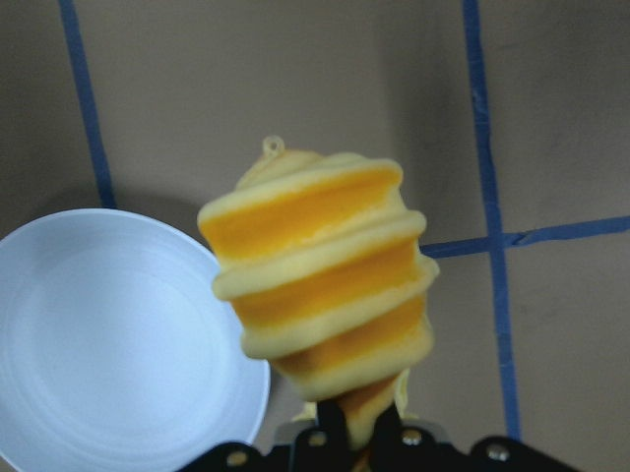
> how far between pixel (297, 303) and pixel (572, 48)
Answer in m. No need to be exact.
0.26 m.
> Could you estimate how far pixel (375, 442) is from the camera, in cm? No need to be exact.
12 cm.
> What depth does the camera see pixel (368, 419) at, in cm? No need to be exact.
12 cm.
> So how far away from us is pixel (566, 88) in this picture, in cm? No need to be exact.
28 cm.
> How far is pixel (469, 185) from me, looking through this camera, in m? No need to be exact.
0.29 m.
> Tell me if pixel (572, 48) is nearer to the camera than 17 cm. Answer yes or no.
No.
